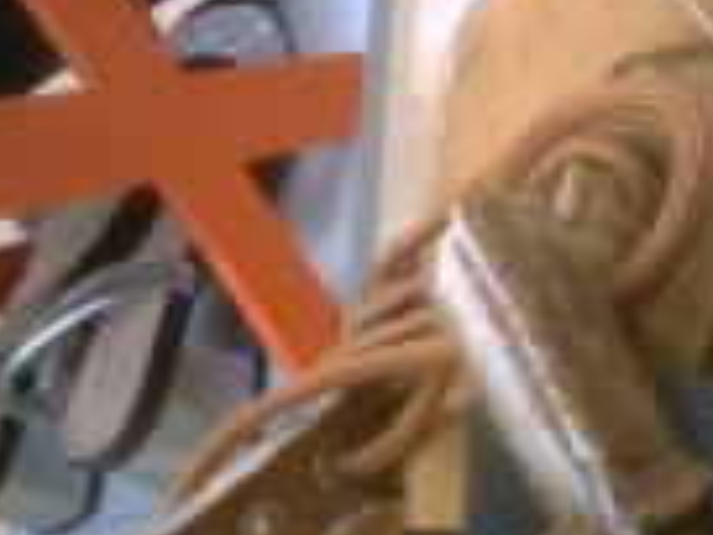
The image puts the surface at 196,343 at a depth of 41.8 cm.
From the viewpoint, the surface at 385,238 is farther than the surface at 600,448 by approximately 33.7 cm.
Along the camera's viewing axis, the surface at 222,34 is 48.2 cm out.
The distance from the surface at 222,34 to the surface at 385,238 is 12.0 cm.
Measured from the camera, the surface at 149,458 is 40.3 cm away.
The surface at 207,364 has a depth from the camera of 41.6 cm.
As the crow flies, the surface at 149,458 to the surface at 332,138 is 13.3 cm.
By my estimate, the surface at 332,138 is 43.0 cm from the camera.
